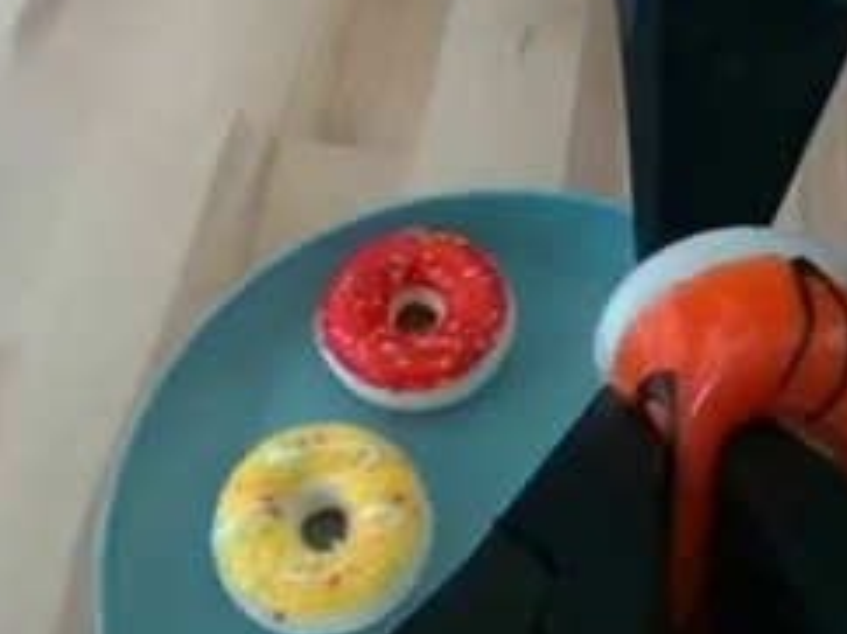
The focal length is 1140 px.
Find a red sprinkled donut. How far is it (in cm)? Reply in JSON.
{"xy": [414, 317], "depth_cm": 29.9}
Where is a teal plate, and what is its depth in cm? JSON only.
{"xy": [250, 387], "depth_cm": 28.6}
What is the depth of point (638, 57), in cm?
16.1
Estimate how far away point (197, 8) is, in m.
0.366
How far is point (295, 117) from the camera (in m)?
0.346
